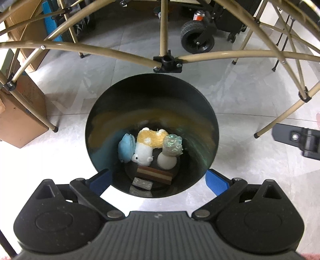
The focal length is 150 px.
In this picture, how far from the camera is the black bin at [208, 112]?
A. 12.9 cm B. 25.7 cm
B

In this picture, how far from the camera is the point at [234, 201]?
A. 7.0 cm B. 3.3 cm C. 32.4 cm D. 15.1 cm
A

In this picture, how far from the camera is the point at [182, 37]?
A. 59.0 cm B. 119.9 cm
A

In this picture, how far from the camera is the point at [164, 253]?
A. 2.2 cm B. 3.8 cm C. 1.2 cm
B

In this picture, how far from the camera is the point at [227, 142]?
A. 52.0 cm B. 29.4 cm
A

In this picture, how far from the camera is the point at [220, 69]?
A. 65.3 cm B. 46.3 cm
A

